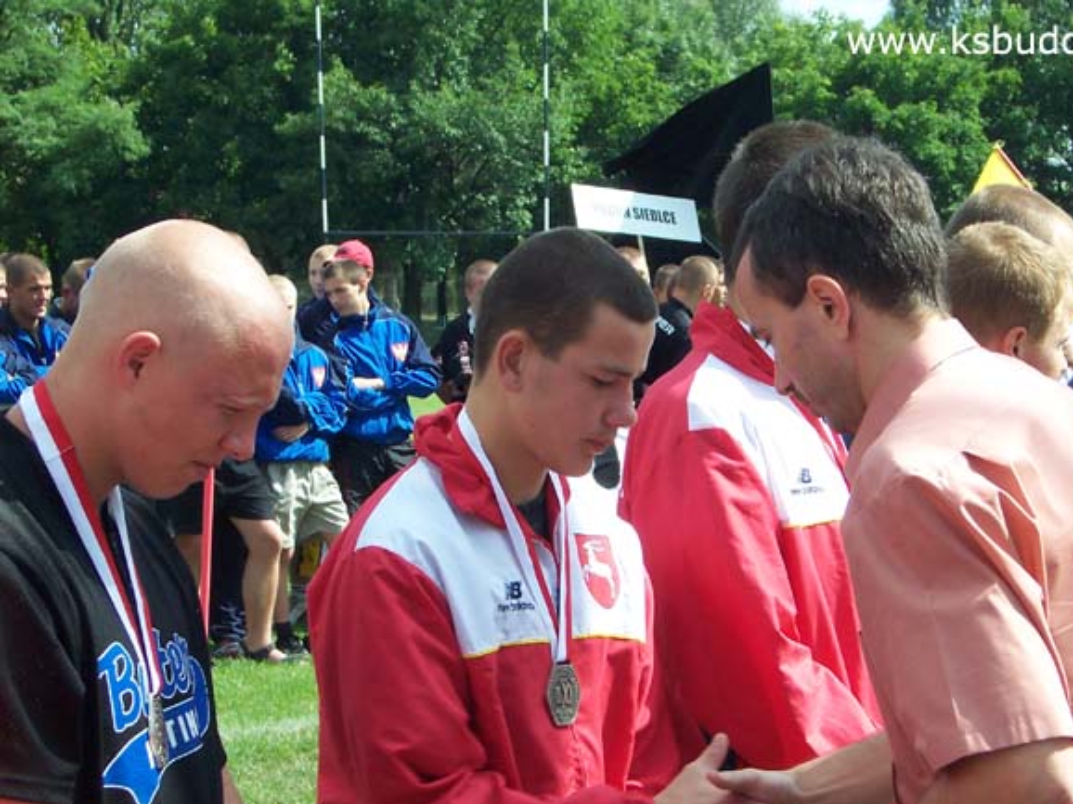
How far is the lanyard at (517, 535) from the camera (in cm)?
340.0
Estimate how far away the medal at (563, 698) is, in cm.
333.0
